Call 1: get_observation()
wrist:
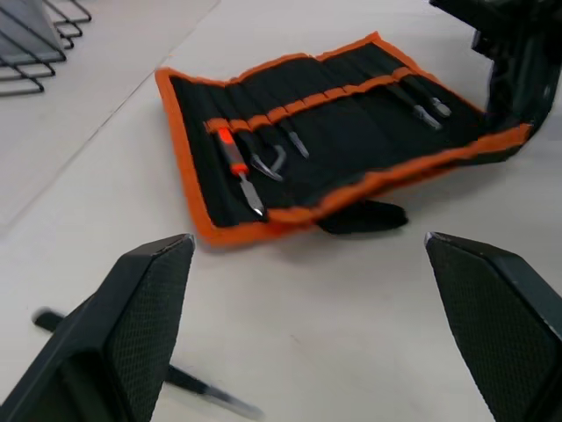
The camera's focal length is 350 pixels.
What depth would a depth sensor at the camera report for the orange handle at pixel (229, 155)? Maybe 0.216 m.
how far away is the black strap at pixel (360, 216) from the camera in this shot Looks like 0.181 m.
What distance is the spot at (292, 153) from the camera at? It's roughly 0.224 m from the lens.
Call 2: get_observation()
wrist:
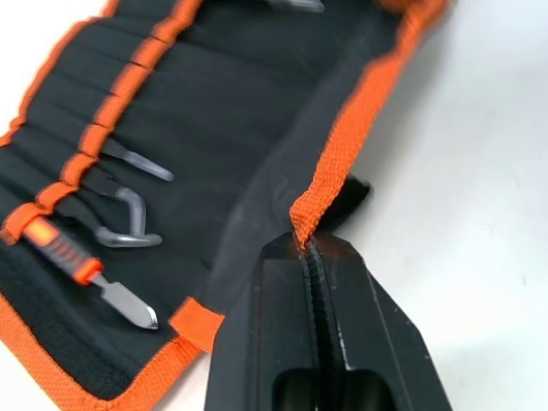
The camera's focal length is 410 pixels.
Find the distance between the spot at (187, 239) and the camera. About 0.145 m from the camera.
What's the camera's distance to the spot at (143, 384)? 0.123 m or so.
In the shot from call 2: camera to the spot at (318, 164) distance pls The depth is 0.114 m.
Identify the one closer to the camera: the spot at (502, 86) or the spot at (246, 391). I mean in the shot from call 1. Pretty sure it's the spot at (246, 391).
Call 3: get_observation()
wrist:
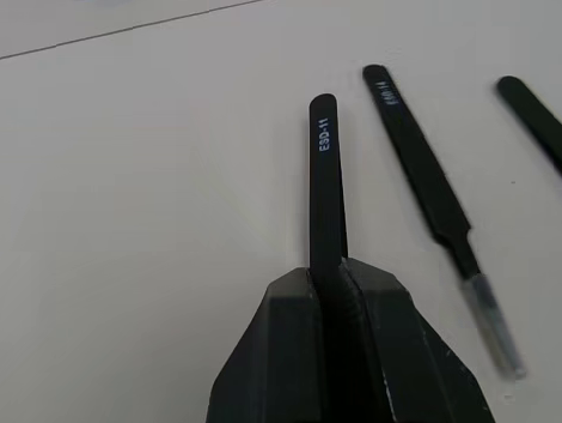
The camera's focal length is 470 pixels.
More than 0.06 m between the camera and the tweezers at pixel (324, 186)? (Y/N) Y
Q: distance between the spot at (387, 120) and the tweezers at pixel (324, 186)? 0.034 m
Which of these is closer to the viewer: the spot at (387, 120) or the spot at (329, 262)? The spot at (329, 262) sits closer.
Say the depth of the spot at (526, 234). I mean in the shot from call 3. I'd say 0.113 m.
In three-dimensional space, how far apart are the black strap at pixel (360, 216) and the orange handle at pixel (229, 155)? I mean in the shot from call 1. Just about 0.090 m.
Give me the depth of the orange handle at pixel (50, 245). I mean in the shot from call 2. I'd say 0.155 m.
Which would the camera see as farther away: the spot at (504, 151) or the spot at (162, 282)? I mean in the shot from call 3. The spot at (504, 151) is the farther one.
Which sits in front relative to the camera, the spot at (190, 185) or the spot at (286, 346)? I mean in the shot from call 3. Should be the spot at (286, 346).
